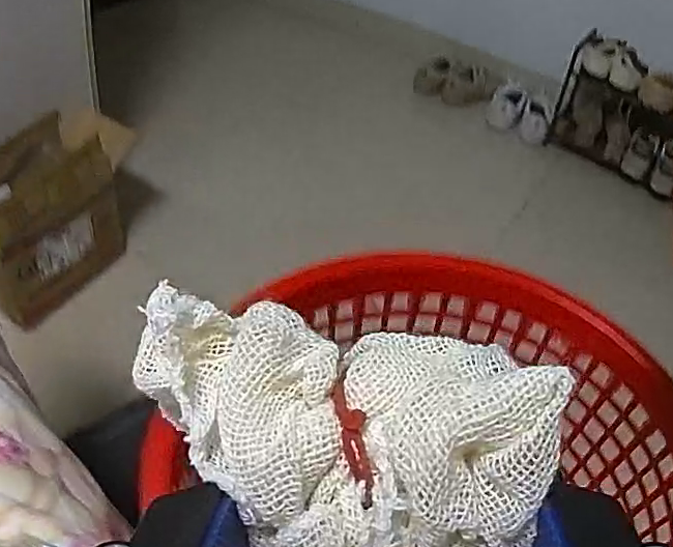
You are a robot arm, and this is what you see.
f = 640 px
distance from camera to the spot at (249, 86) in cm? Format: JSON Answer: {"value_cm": 168.0}
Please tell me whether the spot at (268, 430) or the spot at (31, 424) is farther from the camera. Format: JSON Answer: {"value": "spot at (31, 424)"}
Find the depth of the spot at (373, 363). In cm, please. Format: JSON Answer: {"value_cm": 10.1}
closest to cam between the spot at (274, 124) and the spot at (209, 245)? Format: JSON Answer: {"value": "spot at (209, 245)"}
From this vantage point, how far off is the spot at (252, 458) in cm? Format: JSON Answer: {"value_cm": 9.4}
